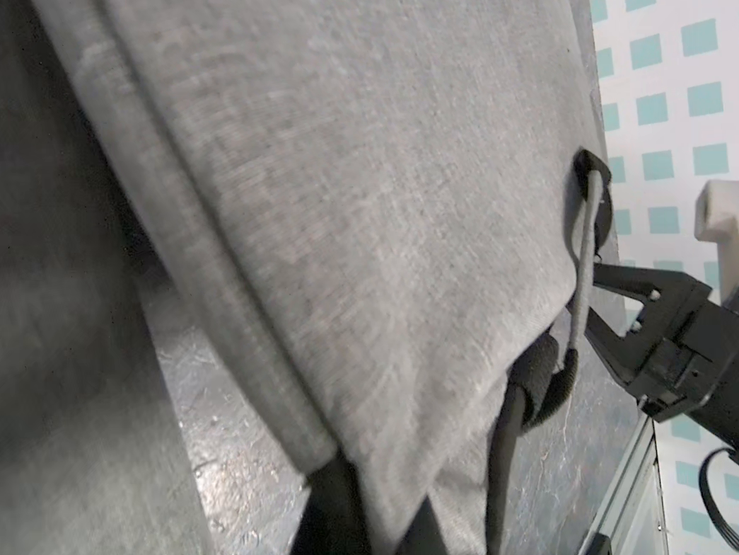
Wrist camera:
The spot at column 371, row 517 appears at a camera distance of 3in.
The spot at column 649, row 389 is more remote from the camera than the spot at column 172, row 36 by 8in.
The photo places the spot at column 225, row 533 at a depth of 7in.
